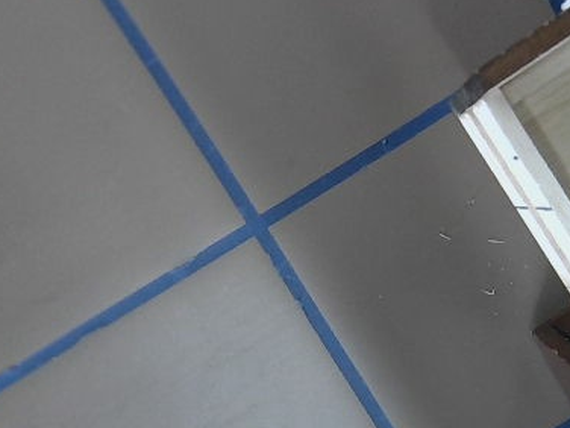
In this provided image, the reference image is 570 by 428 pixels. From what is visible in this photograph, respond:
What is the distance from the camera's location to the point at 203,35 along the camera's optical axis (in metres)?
0.46

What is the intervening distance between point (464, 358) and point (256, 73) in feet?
0.77

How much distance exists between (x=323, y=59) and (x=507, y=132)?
18.9cm

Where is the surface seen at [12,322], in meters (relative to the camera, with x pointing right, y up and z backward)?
(-0.180, -0.073, -0.480)

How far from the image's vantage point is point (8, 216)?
476 mm

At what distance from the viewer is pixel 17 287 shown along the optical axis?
479 millimetres

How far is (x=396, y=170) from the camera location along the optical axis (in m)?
0.46

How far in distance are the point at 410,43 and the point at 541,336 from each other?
21.1cm

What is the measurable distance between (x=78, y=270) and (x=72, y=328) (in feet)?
0.13

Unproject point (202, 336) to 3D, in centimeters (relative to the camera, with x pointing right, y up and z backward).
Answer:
(-5.6, -8.2, -47.5)

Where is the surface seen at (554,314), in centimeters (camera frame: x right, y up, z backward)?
(18.5, -6.9, -46.5)

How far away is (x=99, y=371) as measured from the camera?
1.573 feet

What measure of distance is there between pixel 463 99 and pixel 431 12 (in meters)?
0.15

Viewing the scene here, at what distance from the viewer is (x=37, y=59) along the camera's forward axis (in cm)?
46.9

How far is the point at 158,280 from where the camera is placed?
474mm

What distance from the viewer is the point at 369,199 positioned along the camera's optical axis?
46.5cm

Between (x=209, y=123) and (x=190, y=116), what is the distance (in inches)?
0.53

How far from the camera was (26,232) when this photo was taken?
1.562ft
